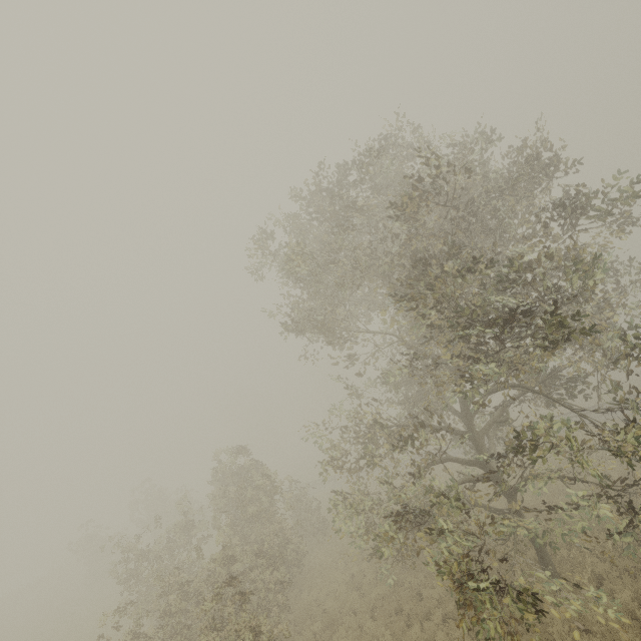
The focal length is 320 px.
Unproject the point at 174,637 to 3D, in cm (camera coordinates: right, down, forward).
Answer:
(-491, 1067, 1079)

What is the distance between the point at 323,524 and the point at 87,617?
18.0 metres

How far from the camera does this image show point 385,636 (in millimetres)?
10758

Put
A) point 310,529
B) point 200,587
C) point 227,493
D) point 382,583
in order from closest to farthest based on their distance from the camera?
point 200,587 → point 382,583 → point 227,493 → point 310,529

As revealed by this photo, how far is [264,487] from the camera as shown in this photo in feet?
54.5

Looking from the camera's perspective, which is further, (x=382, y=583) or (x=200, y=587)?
(x=382, y=583)

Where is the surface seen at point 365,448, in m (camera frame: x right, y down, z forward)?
(1.62, 4.63, 11.62)

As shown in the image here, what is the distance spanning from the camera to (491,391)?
10805 millimetres

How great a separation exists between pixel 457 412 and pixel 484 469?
2.11m

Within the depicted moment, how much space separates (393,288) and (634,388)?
5.83m

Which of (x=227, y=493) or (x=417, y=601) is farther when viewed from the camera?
(x=227, y=493)

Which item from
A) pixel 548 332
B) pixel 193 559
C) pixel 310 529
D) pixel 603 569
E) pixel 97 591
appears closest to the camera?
pixel 548 332

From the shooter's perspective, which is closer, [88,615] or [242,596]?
[242,596]

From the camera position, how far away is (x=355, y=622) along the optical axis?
12195 mm

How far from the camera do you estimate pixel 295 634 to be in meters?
13.2

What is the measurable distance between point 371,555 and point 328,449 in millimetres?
4347

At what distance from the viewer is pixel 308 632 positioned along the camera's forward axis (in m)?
12.3

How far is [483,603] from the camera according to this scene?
651cm

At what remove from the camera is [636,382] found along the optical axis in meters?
30.6
